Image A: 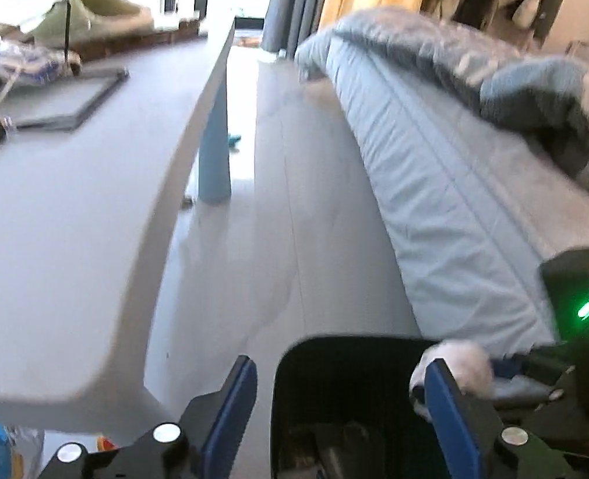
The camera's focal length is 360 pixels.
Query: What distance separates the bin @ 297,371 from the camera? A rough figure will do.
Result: Roughly 0.37 metres from the viewpoint.
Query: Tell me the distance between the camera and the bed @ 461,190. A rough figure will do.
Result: I'd estimate 0.42 metres.
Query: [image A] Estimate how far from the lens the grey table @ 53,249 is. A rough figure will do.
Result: 0.17 metres, roughly.
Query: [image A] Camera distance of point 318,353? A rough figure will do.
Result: 0.36 metres or so.
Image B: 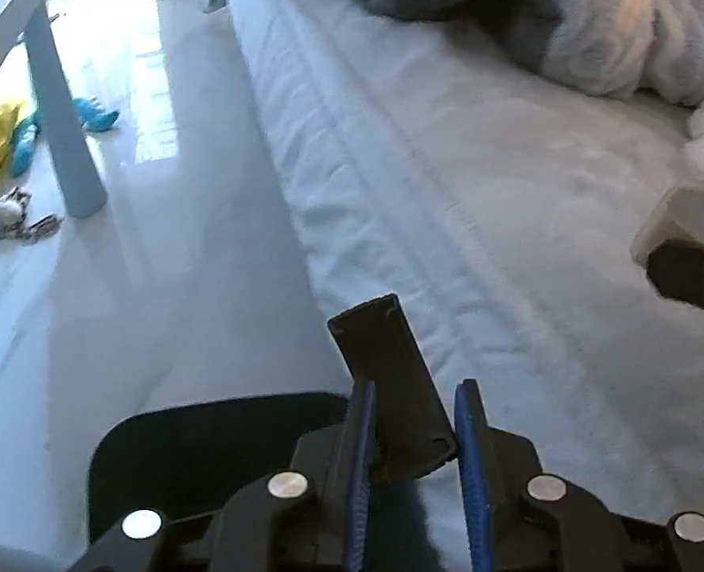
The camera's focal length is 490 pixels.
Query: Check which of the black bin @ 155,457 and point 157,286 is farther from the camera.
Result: Point 157,286 is deeper.
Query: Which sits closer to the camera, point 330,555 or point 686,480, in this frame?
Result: Point 330,555 is closest.
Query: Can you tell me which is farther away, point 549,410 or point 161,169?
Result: Point 161,169 is farther.
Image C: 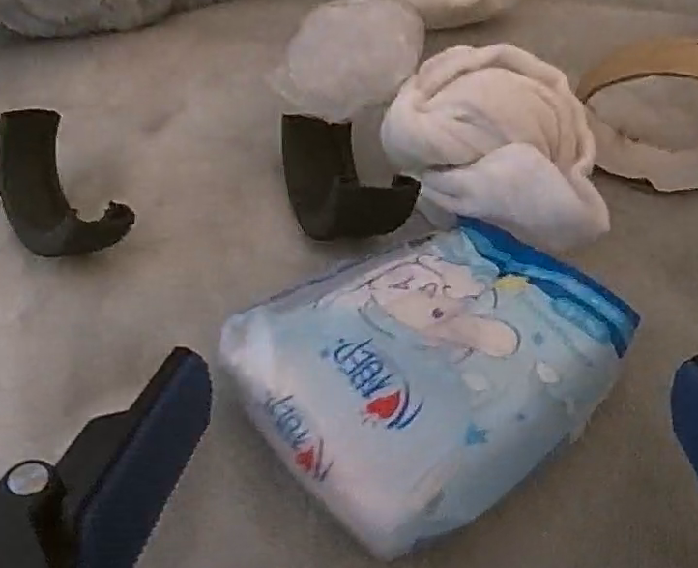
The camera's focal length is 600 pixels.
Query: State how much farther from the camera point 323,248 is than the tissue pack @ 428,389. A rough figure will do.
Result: 0.05 metres behind.
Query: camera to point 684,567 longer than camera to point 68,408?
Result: no
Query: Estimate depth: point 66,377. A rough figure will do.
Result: Somewhere near 0.13 metres.
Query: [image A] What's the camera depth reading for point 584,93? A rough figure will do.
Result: It's 0.28 metres away.
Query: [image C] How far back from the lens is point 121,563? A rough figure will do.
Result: Around 0.08 metres.
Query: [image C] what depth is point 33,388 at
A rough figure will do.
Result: Close to 0.13 metres.
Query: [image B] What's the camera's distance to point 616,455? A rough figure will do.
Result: It's roughly 0.17 metres from the lens.
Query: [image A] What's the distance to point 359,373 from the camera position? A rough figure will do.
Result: Somewhere near 0.41 metres.
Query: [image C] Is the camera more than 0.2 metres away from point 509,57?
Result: no
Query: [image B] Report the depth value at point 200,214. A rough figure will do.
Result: About 0.81 metres from the camera.
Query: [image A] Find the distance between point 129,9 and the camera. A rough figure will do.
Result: Approximately 0.40 metres.
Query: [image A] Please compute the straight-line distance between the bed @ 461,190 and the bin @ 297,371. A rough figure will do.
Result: Looks like 0.30 metres.
